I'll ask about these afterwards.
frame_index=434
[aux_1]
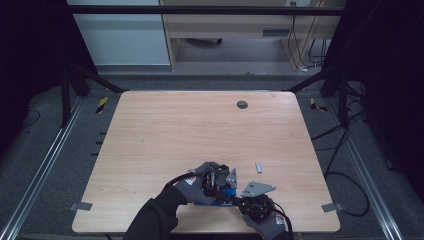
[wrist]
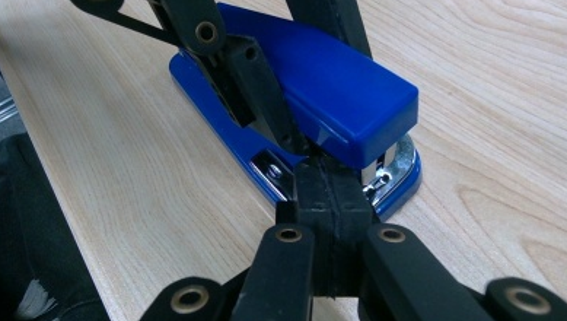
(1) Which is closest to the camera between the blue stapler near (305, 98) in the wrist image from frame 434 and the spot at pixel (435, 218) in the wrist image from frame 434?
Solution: blue stapler near (305, 98) in the wrist image from frame 434
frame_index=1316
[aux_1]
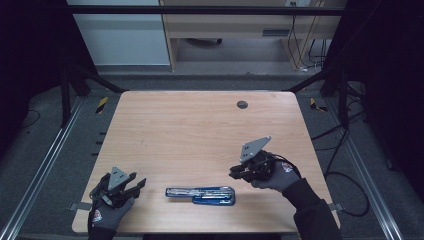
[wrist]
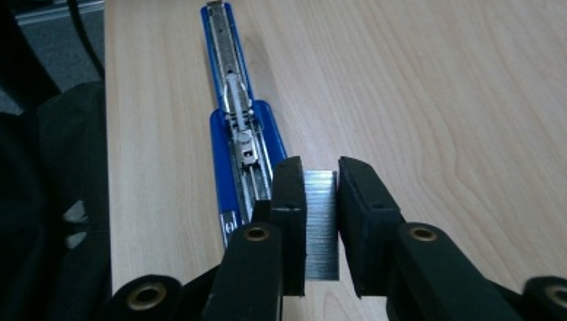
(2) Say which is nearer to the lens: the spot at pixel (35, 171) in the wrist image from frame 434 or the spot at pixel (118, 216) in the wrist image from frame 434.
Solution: spot at pixel (118, 216) in the wrist image from frame 434
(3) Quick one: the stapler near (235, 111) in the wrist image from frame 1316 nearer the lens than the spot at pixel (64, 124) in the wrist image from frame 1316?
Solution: Yes.
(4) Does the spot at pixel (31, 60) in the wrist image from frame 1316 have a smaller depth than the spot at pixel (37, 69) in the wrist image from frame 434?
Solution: No.
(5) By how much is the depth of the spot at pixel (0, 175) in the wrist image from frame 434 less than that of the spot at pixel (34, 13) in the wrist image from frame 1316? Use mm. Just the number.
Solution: 990
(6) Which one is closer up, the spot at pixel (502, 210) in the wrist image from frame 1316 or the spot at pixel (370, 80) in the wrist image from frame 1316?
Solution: spot at pixel (502, 210) in the wrist image from frame 1316
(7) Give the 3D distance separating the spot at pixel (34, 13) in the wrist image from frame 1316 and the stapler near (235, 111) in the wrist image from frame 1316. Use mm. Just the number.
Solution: 1466
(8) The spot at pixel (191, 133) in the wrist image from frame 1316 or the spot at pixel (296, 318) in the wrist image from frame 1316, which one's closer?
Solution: spot at pixel (296, 318) in the wrist image from frame 1316
